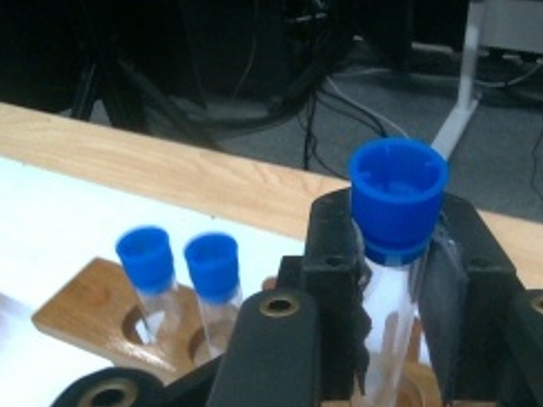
1. Tell me the distance from the camera to the wooden rack seen at column 90, row 301. (in m) Format: JSON
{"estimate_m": 0.20}
2. Which is further into the scene, the surface at column 488, row 196 or the surface at column 83, row 56? Format: JSON
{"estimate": "surface at column 83, row 56"}
3. Is the surface at column 359, row 281 more in the foreground than the surface at column 87, row 43? Format: JSON
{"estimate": true}
4. how far apart the surface at column 116, row 21 and the wooden rack seen at column 90, row 301
(in m) Format: JSON
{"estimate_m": 1.47}
5. How far away from the viewer does the surface at column 116, row 21 sit, in m? Format: JSON
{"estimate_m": 1.50}
6. Compute the depth of the surface at column 239, row 105 in camera coordinates. (in m) Format: JSON
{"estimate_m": 1.70}
7. What's the 3D distance the surface at column 83, row 56 to the surface at column 87, row 43, in m? Format: JSON
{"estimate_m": 0.06}
8. From this vantage point, how far off is the surface at column 241, row 132, in m? Format: JSON
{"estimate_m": 1.67}
